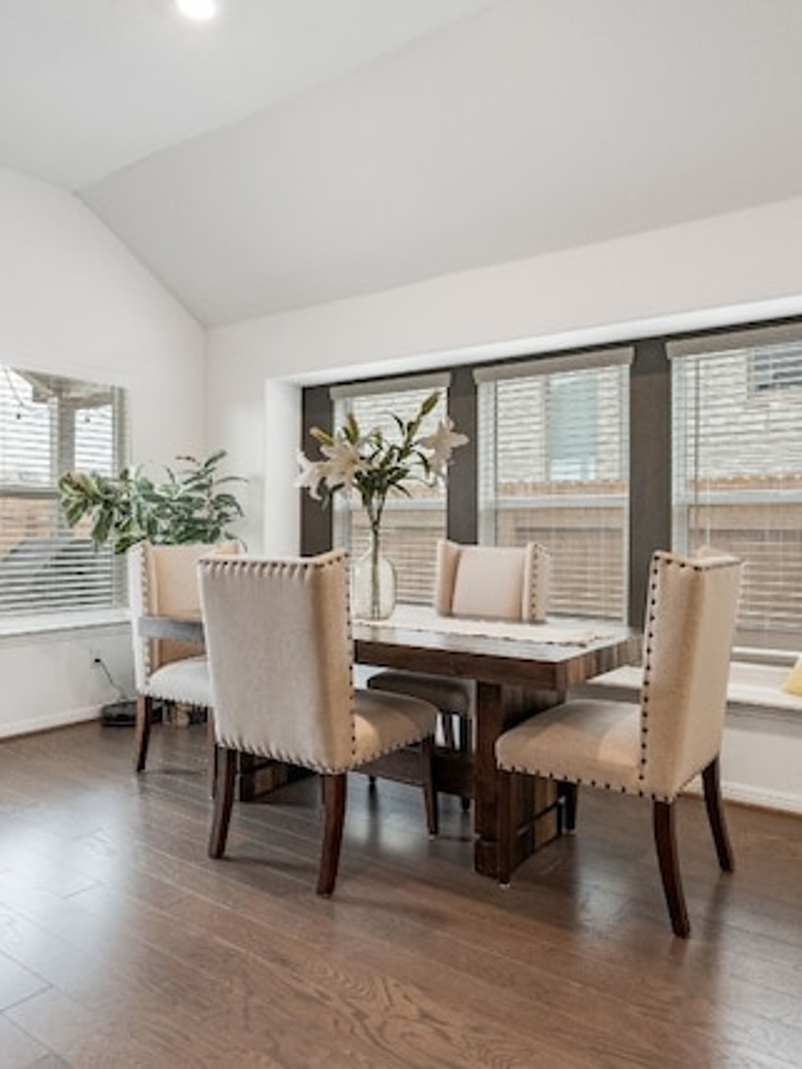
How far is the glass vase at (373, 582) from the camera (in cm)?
322.9
